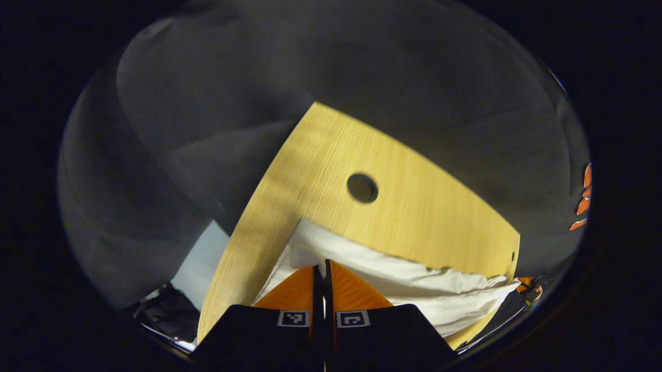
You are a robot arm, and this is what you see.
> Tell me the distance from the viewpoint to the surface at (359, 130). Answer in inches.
12.9 in
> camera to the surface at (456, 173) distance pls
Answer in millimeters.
369 mm
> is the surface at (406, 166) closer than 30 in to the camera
yep
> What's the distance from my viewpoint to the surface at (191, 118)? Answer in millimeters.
222 mm
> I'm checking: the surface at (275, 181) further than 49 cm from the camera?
nope
